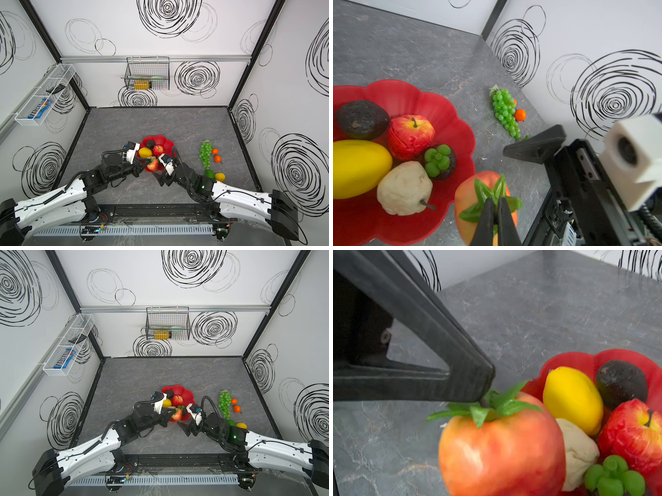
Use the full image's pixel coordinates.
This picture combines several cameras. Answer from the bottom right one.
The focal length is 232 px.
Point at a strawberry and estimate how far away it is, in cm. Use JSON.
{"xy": [499, 462], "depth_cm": 8.8}
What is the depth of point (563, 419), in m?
0.248
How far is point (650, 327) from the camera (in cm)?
44.4
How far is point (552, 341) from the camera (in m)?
0.435
